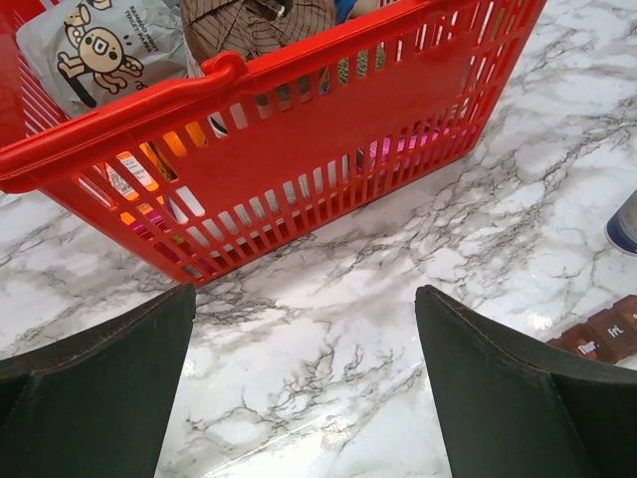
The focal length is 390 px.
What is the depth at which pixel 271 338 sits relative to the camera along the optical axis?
38.7cm

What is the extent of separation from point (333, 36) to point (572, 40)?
532mm

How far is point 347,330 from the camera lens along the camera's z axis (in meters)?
0.38

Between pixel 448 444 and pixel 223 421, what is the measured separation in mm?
286

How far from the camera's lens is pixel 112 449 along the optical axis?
9.1 centimetres

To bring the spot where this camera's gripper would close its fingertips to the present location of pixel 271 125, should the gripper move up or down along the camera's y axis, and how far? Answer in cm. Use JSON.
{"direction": "up", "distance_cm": 10.4}

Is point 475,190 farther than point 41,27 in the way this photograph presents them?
Yes

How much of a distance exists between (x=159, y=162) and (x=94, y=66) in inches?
5.33

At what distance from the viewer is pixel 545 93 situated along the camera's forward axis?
0.53m

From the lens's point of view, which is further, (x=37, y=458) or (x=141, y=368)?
(x=141, y=368)

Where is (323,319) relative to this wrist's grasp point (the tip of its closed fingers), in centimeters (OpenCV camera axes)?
(0.9, 5.7, 24.2)

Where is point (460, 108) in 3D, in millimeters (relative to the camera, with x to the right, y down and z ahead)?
(137, -133, 382)

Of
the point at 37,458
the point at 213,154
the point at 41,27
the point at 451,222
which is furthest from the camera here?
the point at 451,222

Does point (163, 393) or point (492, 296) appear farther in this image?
point (492, 296)

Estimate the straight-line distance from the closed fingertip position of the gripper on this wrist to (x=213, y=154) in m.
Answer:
0.17

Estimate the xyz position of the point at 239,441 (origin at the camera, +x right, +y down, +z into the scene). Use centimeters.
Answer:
(-7.2, 17.4, 34.0)

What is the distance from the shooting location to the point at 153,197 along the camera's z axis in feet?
0.93

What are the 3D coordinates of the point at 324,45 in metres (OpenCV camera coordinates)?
(0.002, -0.121, 0.237)

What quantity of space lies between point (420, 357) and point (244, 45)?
29.4 cm

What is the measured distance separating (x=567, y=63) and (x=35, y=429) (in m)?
0.69

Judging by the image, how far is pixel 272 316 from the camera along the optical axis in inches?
15.71

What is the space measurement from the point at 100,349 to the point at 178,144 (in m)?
0.21

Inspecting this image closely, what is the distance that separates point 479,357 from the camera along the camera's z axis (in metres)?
0.09

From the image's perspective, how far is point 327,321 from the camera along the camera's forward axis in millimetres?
390

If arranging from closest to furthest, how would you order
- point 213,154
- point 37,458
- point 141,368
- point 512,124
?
point 37,458
point 141,368
point 213,154
point 512,124

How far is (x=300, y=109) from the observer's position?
11.10 inches

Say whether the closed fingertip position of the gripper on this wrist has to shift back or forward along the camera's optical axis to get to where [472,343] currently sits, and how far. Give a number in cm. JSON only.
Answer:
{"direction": "back", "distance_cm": 5.5}
